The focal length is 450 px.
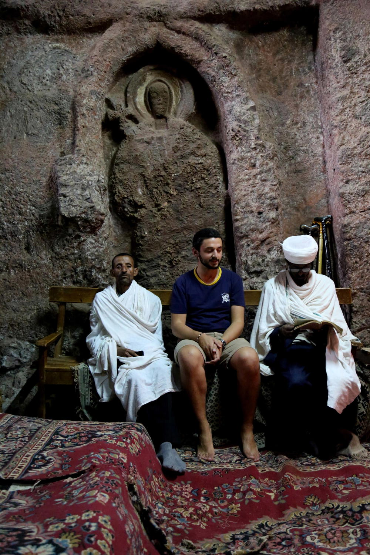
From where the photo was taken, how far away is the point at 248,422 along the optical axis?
125 inches

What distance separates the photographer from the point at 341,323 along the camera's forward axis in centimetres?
345

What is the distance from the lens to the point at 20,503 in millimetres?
1921

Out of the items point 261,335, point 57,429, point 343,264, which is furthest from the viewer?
point 343,264

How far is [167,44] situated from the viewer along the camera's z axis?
4953 mm

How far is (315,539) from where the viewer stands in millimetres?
2105

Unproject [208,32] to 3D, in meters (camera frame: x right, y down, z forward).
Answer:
(0.26, -2.71, 5.01)

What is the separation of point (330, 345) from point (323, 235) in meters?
1.84

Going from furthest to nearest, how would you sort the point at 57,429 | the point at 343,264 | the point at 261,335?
the point at 343,264
the point at 261,335
the point at 57,429

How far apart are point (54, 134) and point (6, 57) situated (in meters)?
1.08

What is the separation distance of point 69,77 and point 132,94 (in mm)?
709

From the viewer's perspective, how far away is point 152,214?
4.82 meters

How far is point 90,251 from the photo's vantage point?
4.50m

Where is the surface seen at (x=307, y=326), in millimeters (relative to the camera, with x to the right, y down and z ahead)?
(877, 348, 3236)

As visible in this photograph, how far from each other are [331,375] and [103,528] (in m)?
1.91

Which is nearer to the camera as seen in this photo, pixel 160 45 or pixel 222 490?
pixel 222 490

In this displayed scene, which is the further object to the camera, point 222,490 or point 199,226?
point 199,226

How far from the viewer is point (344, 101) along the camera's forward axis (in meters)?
4.67

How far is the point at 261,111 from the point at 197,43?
1.02 metres

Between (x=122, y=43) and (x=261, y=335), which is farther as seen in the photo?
(x=122, y=43)

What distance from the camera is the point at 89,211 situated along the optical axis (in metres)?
4.42

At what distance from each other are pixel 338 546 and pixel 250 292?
7.88 ft

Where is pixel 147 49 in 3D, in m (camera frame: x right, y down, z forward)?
(-0.42, -2.52, 4.99)
